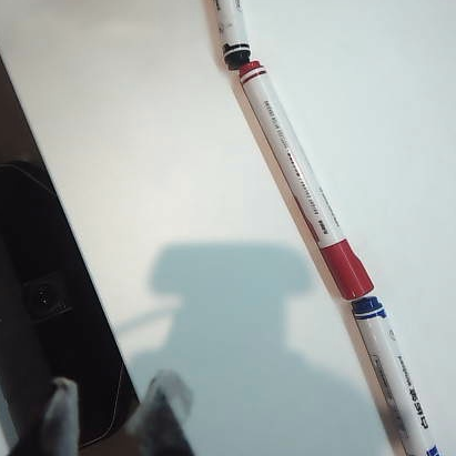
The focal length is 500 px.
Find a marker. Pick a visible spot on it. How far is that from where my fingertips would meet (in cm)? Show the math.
Where the fingertips would meet: at (113, 384), depth ≈ 9.6 cm
Marker: at (367, 308), depth ≈ 27.5 cm
Forward = object depth - fingertip depth = 27.5 - 9.6 = 17.9 cm
Right of the fingertips ≈ 12.1 cm
Down from the fingertips ≈ 2.8 cm
Distance = √(forward² + right² + down²) = √(17.9² + 12.1² + 2.8²) = 21.8 cm
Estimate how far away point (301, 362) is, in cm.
28.4
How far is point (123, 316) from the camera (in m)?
0.290
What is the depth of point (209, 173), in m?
0.299
